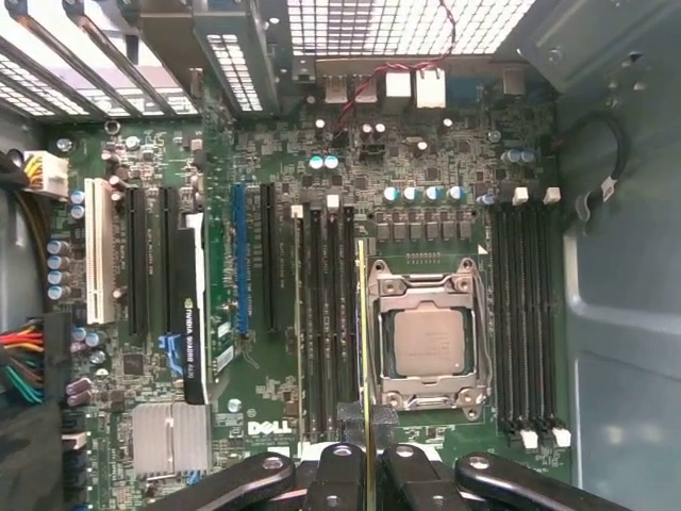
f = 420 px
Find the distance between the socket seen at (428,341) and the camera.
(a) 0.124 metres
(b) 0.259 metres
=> (b)
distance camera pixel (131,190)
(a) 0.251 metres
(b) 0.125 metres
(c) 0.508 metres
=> (a)
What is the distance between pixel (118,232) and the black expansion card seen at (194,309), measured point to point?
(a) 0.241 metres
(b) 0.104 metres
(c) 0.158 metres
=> (b)
